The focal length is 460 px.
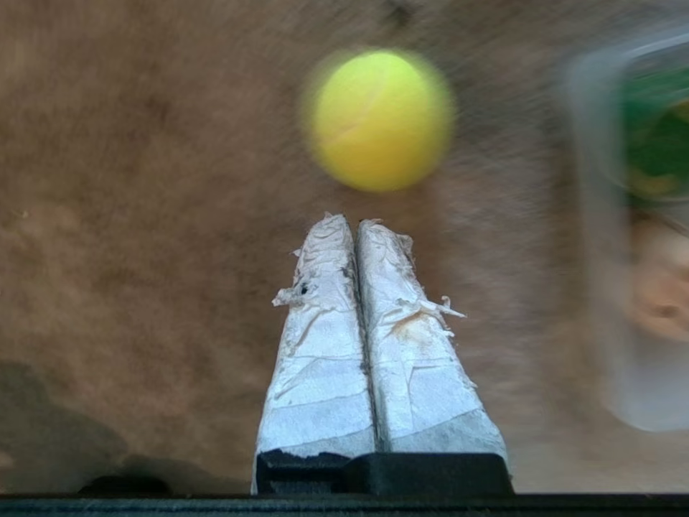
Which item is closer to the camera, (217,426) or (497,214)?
(497,214)

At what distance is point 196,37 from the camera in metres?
0.27

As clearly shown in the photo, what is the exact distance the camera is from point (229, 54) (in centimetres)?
26.7

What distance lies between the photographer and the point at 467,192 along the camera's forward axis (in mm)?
283

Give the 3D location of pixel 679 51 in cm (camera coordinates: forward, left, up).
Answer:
(23.9, -16.5, 10.3)

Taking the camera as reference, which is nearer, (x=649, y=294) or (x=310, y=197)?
(x=649, y=294)

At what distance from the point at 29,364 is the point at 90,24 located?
0.30 m

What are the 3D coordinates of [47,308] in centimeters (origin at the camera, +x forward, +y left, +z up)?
(36.4, 24.7, -4.1)

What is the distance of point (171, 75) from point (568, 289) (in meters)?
0.28

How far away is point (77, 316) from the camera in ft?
1.19

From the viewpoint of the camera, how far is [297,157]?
287mm

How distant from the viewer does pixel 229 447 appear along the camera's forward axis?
40.1cm

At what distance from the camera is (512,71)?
25.4 centimetres

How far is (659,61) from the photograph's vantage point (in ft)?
0.80

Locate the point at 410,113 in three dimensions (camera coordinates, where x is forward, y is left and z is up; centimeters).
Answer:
(22.0, -3.1, 6.8)

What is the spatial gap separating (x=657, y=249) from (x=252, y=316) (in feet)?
0.82

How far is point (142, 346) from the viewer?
36.6 cm

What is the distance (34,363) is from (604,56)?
479mm

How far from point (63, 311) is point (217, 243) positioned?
158 mm

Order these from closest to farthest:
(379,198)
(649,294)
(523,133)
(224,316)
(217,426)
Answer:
(649,294) < (523,133) < (379,198) < (224,316) < (217,426)

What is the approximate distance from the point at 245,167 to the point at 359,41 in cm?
10.2

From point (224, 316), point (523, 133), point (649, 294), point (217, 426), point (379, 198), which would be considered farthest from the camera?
point (217, 426)
